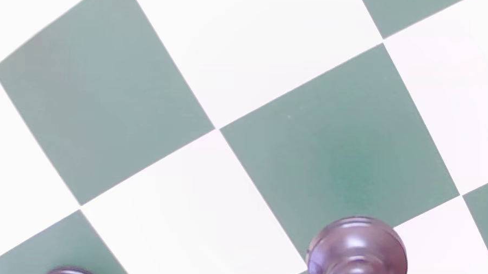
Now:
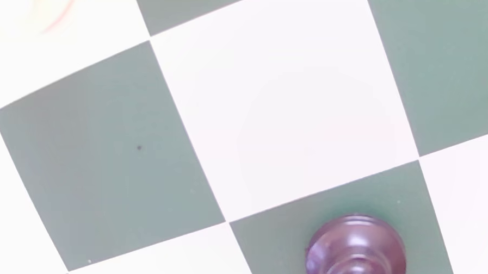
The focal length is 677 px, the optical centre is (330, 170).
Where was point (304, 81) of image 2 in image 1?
out of view
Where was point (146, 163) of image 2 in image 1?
out of view
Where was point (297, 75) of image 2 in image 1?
out of view
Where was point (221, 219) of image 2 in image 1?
out of view
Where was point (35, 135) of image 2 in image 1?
out of view
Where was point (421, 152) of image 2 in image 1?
out of view
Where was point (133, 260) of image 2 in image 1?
out of view
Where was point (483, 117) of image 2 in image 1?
out of view
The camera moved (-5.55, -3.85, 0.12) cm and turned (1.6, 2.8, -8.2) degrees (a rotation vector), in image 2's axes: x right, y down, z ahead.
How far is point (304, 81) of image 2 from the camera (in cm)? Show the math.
In image 1: out of view, so can't triangulate
Depth ~ 11.6 cm
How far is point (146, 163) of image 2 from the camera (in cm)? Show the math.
In image 1: out of view, so can't triangulate
Depth ~ 12.1 cm
